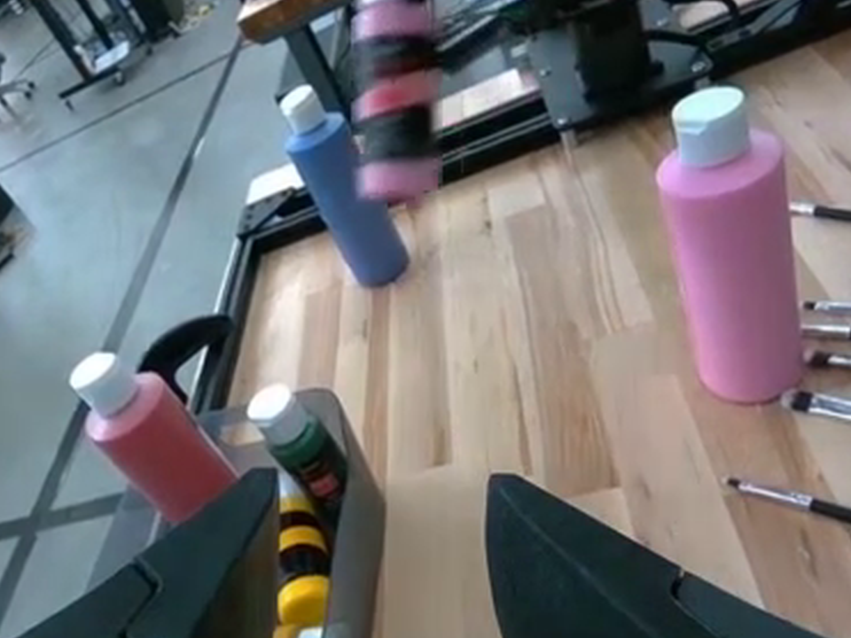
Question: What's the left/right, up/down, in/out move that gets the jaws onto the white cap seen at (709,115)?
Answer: Right 5.8 inches / up 2.3 inches / forward 8.8 inches

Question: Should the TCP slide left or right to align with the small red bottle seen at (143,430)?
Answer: Left

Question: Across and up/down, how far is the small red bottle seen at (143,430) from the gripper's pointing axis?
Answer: Left 4.1 inches / down 3.9 inches

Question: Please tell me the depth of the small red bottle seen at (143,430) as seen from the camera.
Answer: 15.4 inches

